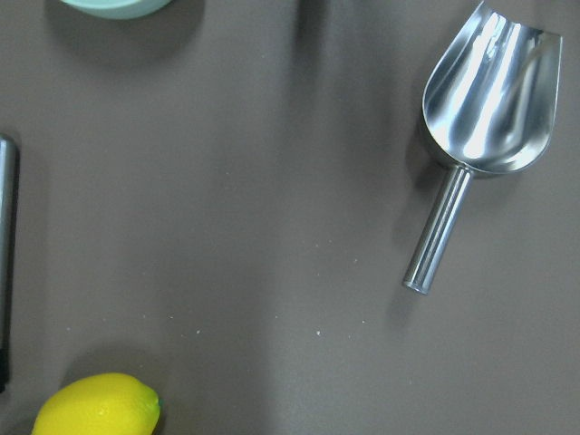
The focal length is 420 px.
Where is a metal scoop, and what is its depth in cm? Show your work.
Pixel: (490, 92)
Edges: (428, 145), (538, 157)
Size in the image = √((538 − 428)² + (157 − 145)²) = 111 px
Real size ≈ 7.8 cm
Depth = focal length × real size / size in the image = 420 × 7.8 / 111 = 29.5 cm
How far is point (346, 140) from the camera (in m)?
0.345
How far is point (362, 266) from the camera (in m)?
0.341
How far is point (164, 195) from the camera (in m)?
0.347
